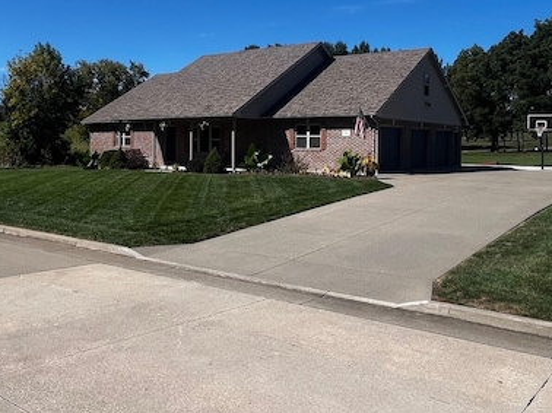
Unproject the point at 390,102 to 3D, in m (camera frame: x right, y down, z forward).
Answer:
(5.18, -4.70, 25.99)

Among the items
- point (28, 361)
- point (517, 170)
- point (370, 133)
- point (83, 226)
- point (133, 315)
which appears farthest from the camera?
point (517, 170)

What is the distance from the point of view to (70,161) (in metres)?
37.3

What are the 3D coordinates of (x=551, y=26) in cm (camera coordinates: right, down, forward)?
(3172, -2070, 6563)

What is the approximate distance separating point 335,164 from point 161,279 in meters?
18.4

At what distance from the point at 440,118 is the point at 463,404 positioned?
29728 millimetres

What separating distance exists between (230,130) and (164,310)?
22.9 metres

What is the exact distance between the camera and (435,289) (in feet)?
23.4

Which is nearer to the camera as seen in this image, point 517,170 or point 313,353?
point 313,353

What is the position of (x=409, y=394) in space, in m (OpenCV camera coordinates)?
(0.97, 1.36, 4.35)

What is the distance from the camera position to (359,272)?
8.51 m

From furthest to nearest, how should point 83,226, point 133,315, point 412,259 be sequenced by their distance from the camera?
point 83,226 > point 412,259 > point 133,315

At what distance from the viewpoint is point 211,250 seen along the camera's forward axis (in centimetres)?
1018

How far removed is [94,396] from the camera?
4.22 m

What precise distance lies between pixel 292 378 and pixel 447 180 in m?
19.1

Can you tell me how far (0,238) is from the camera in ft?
38.0

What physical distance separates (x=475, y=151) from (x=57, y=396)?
71849mm

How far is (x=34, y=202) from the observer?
1607 cm

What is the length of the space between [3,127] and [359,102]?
24.3 metres

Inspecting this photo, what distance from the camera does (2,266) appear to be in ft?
28.9

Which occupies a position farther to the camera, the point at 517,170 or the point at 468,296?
the point at 517,170

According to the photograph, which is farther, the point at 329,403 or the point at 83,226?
the point at 83,226

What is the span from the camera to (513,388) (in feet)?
14.8
